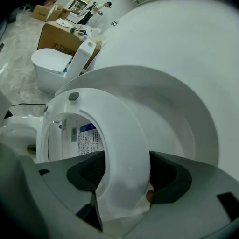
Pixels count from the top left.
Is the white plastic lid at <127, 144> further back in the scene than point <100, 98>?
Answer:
no
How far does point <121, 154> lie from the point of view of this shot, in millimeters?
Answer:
73 millimeters
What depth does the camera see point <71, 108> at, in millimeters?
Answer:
105 millimeters
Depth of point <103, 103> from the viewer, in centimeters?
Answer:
9.2 centimeters
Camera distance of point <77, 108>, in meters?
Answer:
0.102 meters
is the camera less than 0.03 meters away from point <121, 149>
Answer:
no
